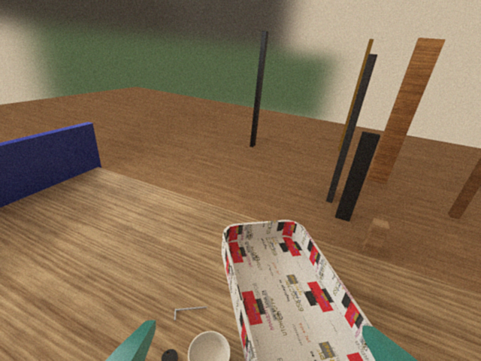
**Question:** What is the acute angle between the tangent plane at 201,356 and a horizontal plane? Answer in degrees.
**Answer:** 0

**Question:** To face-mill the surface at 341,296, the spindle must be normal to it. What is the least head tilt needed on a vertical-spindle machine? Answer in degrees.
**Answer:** 90

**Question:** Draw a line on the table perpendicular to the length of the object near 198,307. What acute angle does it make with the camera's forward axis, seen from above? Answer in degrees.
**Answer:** 9

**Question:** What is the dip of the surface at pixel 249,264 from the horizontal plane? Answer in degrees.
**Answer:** 0

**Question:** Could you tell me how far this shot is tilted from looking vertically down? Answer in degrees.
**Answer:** 62

